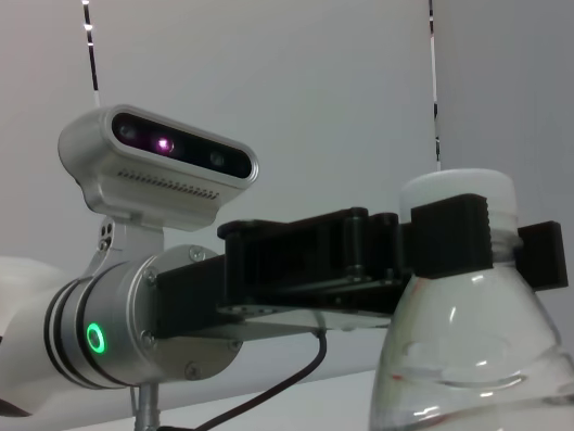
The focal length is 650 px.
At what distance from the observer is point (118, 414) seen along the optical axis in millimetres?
756

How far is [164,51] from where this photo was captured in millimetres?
734

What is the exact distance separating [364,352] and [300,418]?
15.9cm

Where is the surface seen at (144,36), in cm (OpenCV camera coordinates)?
(-15.4, -19.4, 72.8)

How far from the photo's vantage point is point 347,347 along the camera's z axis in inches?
32.49

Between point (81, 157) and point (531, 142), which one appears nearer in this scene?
point (81, 157)

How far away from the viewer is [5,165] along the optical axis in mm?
696

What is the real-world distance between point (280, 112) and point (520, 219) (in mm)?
296

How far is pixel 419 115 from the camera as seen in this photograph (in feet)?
2.687

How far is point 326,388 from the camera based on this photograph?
78.8cm

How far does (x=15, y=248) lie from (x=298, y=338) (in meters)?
0.336

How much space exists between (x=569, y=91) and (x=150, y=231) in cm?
46.4

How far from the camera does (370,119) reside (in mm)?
803

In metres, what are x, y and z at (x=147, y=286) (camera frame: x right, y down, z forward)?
(-0.047, 0.024, 0.222)

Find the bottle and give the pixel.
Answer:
[480, 378]

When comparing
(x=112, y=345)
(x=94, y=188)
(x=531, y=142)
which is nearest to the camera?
(x=112, y=345)

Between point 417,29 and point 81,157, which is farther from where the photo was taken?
point 417,29

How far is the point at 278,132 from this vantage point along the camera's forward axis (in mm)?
775
